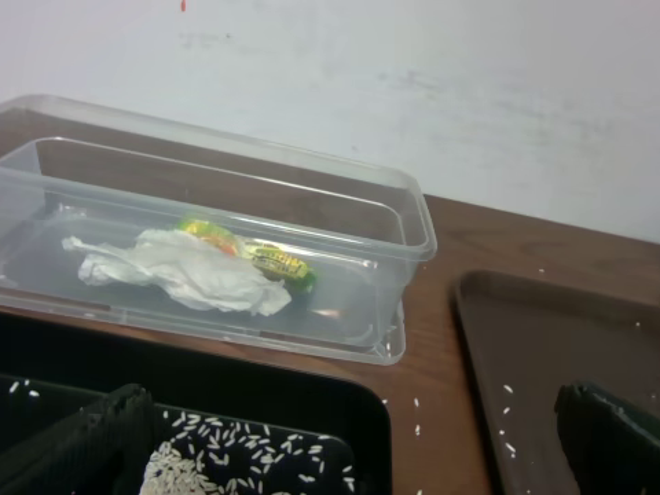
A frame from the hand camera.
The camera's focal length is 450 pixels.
fingertips to the brown tray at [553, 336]: 0.364 m
